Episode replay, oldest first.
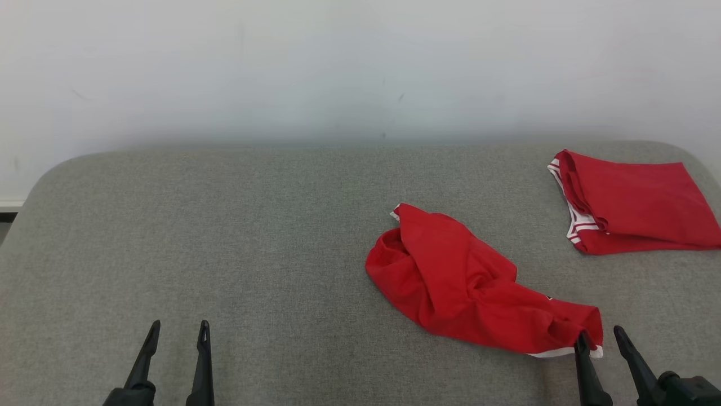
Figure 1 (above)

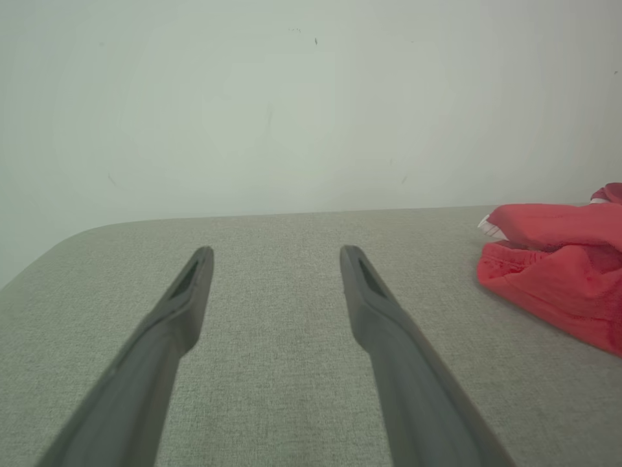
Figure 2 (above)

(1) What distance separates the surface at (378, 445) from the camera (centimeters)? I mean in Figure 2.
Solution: 18.5 cm
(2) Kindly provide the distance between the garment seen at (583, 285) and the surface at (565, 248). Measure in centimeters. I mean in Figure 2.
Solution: 2.9 cm
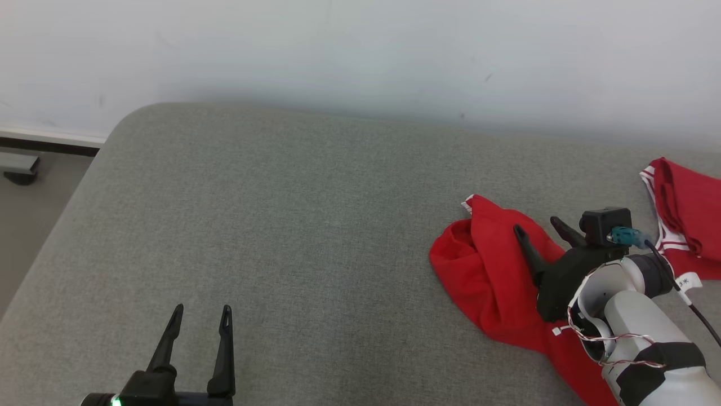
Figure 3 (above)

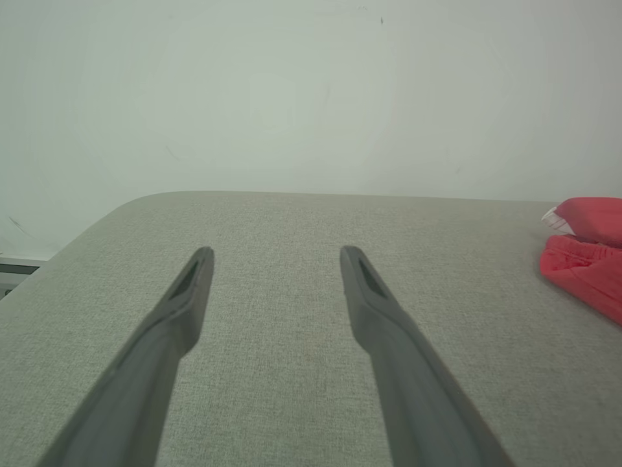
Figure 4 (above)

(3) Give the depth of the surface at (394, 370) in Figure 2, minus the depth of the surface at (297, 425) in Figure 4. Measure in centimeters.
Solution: -10.8 cm
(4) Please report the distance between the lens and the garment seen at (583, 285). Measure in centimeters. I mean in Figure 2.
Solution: 24.3 cm
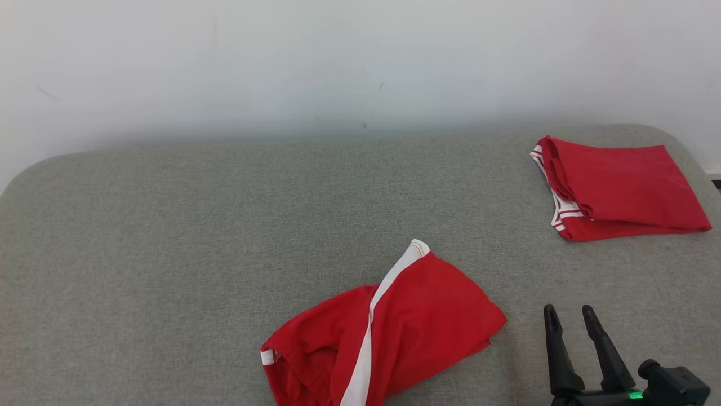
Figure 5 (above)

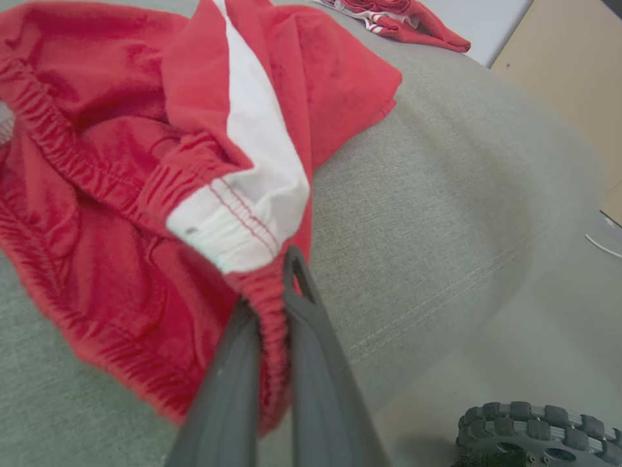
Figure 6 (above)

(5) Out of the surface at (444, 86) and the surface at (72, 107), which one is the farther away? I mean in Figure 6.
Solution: The surface at (444, 86)
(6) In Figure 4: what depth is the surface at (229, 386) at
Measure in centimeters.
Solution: 20.3 cm
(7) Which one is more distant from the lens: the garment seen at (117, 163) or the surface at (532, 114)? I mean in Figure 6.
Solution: The surface at (532, 114)
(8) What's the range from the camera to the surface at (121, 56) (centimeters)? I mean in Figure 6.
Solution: 15.5 cm
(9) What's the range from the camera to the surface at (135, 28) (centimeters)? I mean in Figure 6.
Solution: 16.6 cm
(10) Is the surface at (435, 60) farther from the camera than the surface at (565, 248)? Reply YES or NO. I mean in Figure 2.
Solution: YES
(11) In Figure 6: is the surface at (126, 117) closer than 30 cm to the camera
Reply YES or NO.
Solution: YES
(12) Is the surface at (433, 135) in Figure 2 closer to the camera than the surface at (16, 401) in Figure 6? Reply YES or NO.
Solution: NO
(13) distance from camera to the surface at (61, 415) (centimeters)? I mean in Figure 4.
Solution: 17.8 cm
